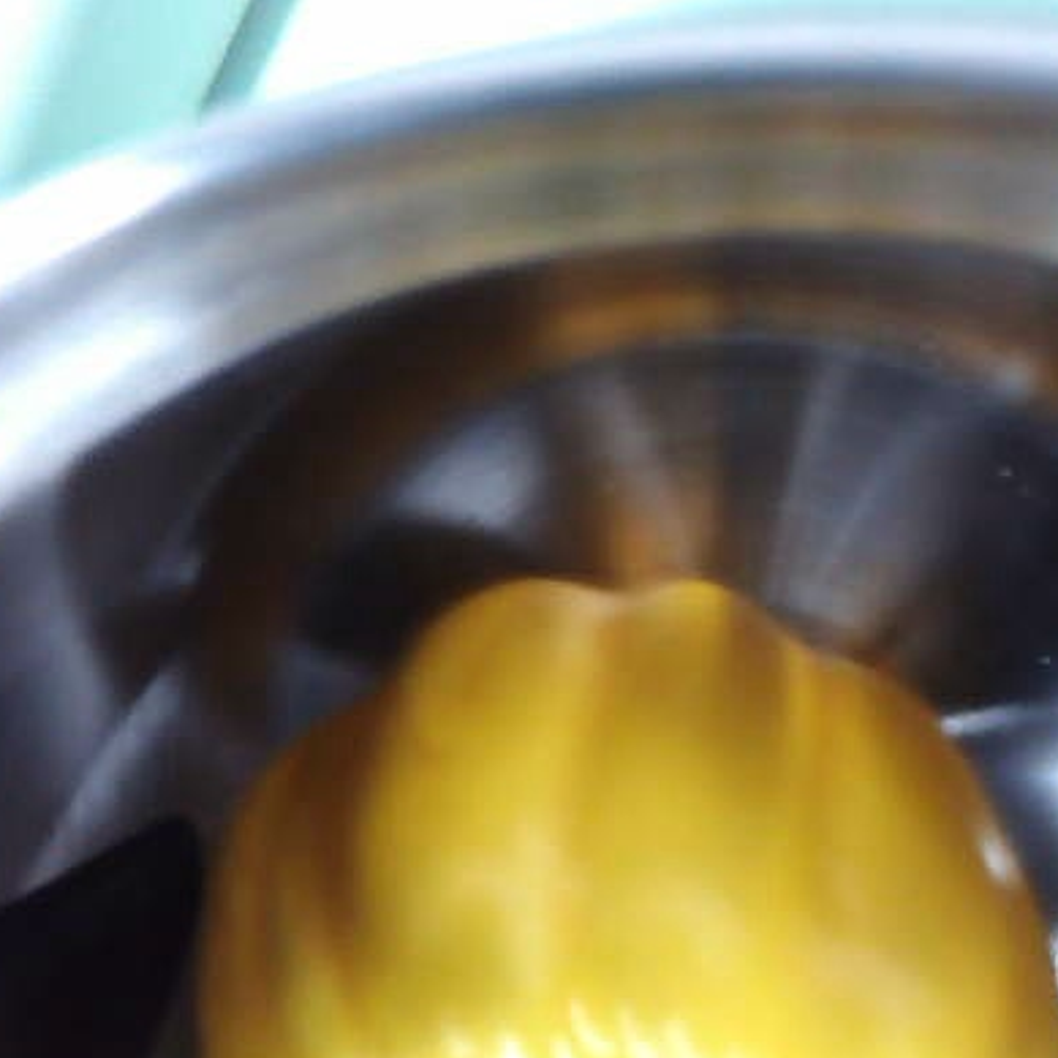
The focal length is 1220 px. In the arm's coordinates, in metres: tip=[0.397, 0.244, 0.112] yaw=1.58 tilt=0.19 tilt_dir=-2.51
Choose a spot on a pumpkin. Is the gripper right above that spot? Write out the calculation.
Pumpkin: pixel (643, 917)
Where the gripper would land: (646, 853)
Gap right in the picture ≈ 0.002 m
Gap up in the picture ≈ 0.008 m (measured in the arm's xy plane; from this camera angle, the point appears below the landing spot)
Picture right, in the arm's axes = (cos(yaw), sin(yaw)) = (cos(1.58), sin(1.58)) = (-0.009, 1.000)
Picture up, in the arm's axes = (-sin(yaw), cos(yaw)) = (-1.000, -0.009)
Move = gap right · picture right + gap up · picture up = 0.002 · (-0.009, 1.000) + 0.008 · (-1.000, -0.009) = (-0.008, 0.002) m
Goal = tip + move = (0.397, 0.244) + (-0.008, 0.002) = (0.389, 0.246) m
Distance to move = √((-0.008)² + 0.002²) = 0.008 m
Lined up (within 0.02 m)? 0.008 < 0.02, so yes
